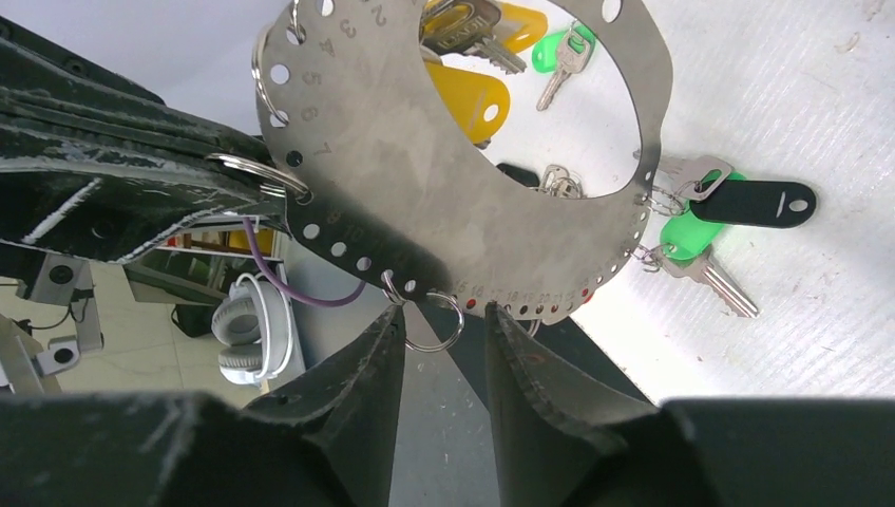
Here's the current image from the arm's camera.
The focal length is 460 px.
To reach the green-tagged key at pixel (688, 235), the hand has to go right.
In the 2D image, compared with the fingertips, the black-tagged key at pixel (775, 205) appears higher.
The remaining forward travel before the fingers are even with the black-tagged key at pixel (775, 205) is 0.062m.
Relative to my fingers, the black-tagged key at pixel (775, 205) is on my right.
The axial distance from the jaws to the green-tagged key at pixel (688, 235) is 0.075m.
